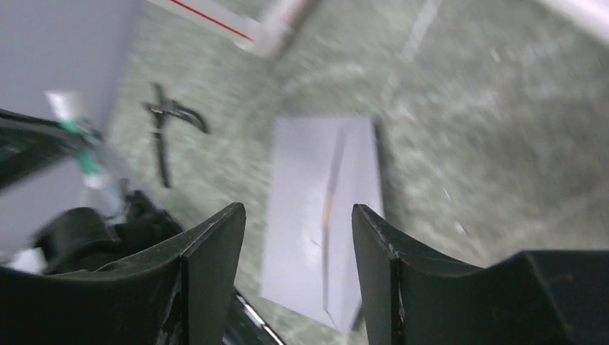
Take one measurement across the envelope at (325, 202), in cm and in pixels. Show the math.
Physical span ≈ 22.0 cm
Edge pixels: (314, 320), (333, 117)
Span in the image = √((333 - 314)² + (320 - 117)²) = 204 px
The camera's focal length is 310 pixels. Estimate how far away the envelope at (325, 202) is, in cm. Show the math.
Distance = focal length × physical span / span in the image = 310 × 22.0 / 204 = 33.4 cm
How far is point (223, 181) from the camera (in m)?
0.426
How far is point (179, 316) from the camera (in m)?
0.077
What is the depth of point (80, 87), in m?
0.572
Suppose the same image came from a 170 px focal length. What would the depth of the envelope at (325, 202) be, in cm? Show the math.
Distance = focal length × physical span / span in the image = 170 × 22.0 / 204 = 18.3 cm
